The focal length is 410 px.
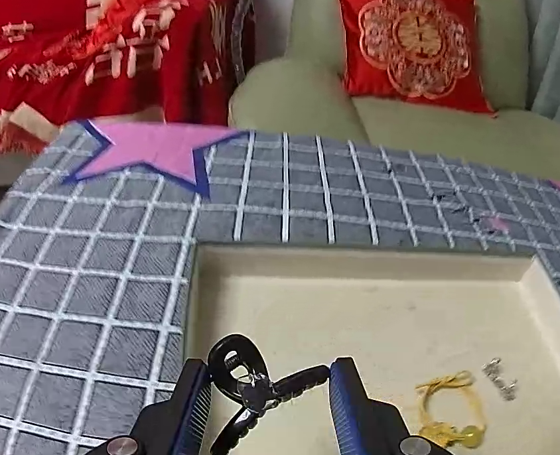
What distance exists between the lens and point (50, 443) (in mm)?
180

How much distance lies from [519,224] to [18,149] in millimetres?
1016

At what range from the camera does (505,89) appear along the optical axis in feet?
3.489

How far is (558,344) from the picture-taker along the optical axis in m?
0.268

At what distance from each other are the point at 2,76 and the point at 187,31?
0.507 meters

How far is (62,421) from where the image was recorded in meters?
0.192

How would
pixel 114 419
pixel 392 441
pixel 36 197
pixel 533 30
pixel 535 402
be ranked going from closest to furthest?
1. pixel 392 441
2. pixel 114 419
3. pixel 535 402
4. pixel 36 197
5. pixel 533 30

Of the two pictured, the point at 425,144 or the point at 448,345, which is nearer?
the point at 448,345

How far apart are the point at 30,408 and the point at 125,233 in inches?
6.47

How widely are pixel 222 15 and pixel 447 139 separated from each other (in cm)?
65.7

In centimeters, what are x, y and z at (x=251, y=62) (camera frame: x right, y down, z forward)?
(-10.4, -61.9, 143.7)

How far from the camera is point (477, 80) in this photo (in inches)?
37.73

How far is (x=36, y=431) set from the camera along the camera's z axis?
0.599 feet

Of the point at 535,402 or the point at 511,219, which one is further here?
the point at 511,219

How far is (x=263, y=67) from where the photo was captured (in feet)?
2.623

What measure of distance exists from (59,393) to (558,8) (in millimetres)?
1551

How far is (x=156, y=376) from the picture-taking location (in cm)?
22.7

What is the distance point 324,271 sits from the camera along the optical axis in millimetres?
297

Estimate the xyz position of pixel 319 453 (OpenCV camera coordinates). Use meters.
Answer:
(0.022, 0.123, 0.199)

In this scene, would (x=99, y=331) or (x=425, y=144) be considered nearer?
(x=99, y=331)

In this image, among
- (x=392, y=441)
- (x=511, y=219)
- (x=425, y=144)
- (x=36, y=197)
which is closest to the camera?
(x=392, y=441)

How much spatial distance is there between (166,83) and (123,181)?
1.621 feet

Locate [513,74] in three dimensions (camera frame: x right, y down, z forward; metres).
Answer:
(0.722, -0.490, 1.065)
